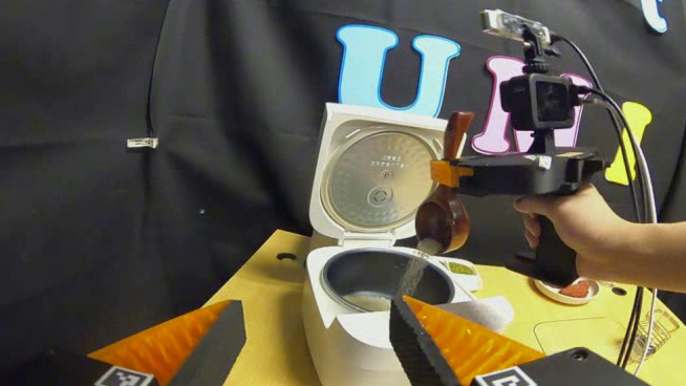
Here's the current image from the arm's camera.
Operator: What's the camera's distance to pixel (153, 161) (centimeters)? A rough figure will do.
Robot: 85 centimeters
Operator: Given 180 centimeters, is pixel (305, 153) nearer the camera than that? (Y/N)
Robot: Y
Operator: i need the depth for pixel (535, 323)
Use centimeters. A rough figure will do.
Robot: 60 centimeters
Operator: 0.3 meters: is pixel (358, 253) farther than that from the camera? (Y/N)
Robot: Y
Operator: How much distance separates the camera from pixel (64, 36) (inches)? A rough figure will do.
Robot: 17 inches
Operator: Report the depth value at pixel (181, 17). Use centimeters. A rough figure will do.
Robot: 74 centimeters
